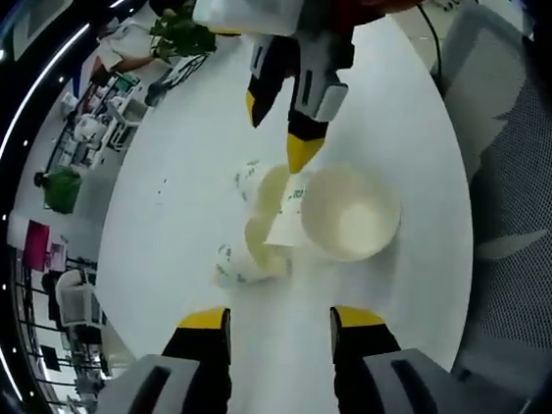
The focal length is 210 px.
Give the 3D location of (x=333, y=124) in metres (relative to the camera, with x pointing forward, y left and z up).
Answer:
(0.287, -0.087, 0.126)

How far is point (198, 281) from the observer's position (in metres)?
0.322

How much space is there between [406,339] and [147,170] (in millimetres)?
763

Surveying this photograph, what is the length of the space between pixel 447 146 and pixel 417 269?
0.536 ft

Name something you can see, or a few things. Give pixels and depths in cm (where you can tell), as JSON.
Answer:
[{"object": "round white table", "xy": [184, 154], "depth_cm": 47.3}, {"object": "grey mesh chair", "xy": [518, 203]}]

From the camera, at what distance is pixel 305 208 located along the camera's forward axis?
158 mm

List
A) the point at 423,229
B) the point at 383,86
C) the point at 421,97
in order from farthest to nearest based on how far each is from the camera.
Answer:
the point at 383,86
the point at 421,97
the point at 423,229

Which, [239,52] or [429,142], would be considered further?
[239,52]

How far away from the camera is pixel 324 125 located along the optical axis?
0.526 feet

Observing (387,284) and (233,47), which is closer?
(387,284)

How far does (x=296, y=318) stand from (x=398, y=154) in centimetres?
24.3

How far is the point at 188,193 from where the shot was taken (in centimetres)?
40.9

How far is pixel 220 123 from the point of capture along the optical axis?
0.439 metres

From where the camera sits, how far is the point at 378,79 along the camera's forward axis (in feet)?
0.886

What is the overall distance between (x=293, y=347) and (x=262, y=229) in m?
0.156

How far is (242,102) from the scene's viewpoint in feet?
1.385

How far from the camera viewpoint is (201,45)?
0.536 meters

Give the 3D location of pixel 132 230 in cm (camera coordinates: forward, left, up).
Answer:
(52.1, 43.9, -6.8)
